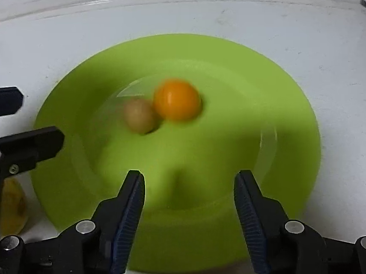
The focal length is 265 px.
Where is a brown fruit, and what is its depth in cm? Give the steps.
Position in the image: (141, 115)
Edge pixels: (130, 98), (149, 132)
Apparent span = sqrt((149 - 130)^2 + (132 - 98)^2) = 39 px
Physical span ≈ 3.0 cm
Distance = focal length * physical span / apparent span = 265 * 3.0 / 39 = 20.4 cm
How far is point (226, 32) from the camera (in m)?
0.308
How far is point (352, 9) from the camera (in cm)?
38.1
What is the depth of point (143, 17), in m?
0.337
